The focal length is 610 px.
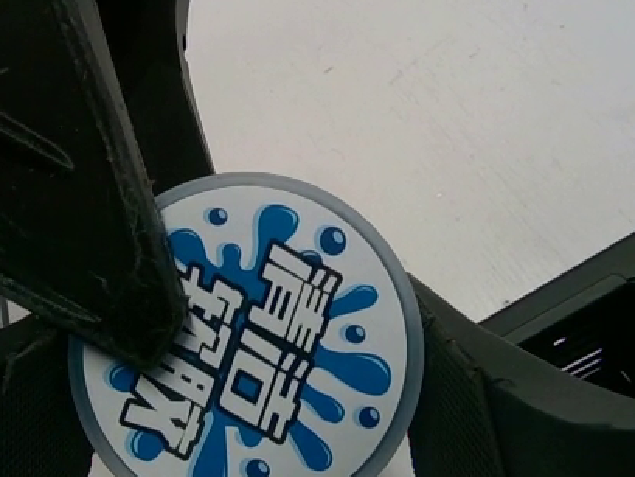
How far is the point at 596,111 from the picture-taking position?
0.413 metres

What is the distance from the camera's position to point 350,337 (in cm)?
10.8

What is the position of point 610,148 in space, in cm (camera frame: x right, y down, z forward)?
(18.8, -5.8, 39.7)

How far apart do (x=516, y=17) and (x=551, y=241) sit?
20.0 cm

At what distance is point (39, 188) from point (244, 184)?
0.035m

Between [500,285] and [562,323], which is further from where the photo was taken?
[500,285]

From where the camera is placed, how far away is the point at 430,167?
43.7cm

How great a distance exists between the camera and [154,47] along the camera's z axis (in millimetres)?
166

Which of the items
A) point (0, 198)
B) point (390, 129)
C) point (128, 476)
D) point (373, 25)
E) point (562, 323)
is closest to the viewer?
point (128, 476)

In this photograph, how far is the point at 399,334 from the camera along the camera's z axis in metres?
0.109

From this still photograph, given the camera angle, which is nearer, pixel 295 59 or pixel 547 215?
pixel 547 215

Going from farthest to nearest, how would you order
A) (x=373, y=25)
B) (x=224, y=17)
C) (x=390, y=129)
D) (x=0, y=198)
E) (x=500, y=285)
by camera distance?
(x=224, y=17) → (x=373, y=25) → (x=390, y=129) → (x=500, y=285) → (x=0, y=198)

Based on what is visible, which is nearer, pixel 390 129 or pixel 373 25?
pixel 390 129

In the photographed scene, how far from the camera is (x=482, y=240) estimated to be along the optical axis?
0.396 m

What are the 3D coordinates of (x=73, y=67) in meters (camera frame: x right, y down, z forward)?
(-0.040, -0.028, 0.096)

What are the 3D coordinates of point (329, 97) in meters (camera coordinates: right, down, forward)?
(0.010, -0.118, 0.506)

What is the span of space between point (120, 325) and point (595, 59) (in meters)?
0.428

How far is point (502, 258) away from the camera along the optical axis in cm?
38.5

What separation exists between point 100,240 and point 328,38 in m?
0.481

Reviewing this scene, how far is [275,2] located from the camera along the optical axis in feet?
1.961

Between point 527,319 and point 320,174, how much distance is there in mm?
263

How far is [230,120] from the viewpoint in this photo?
0.535m

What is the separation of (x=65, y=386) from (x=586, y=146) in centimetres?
37.8
